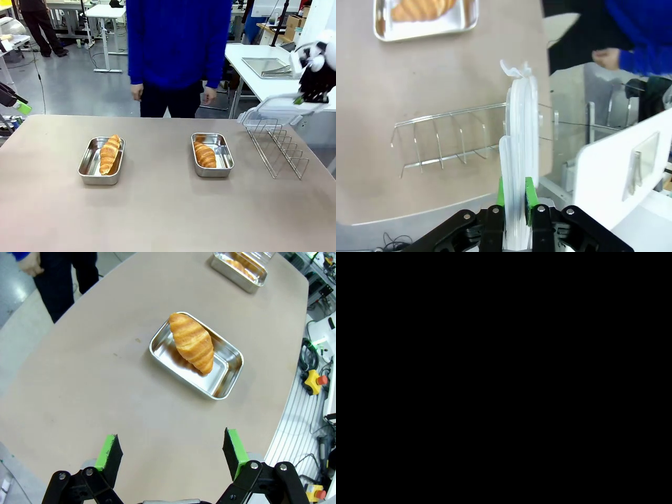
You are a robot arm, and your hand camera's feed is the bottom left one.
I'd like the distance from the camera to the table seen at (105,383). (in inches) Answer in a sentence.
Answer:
Measured from the camera, the table seen at (105,383) is 14.7 in away.
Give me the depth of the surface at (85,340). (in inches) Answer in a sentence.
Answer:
From the viewpoint of this photo, the surface at (85,340) is 15.1 in away.
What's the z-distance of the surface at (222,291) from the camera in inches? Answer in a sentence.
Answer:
The depth at the surface at (222,291) is 19.6 in.
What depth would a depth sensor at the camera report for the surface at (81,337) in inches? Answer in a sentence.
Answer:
In camera coordinates, the surface at (81,337) has a depth of 15.1 in.
